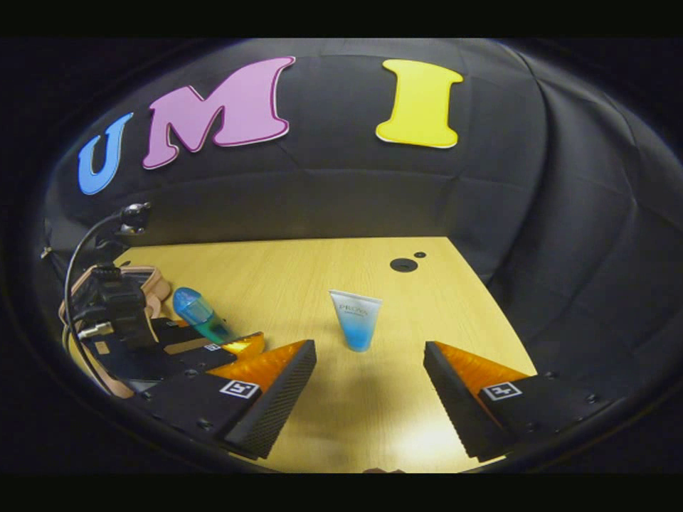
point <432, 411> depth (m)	0.145
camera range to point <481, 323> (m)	0.244
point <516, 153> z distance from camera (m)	0.301
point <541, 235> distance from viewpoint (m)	0.390
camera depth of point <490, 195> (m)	0.399
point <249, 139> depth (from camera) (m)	0.317
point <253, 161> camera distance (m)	0.356
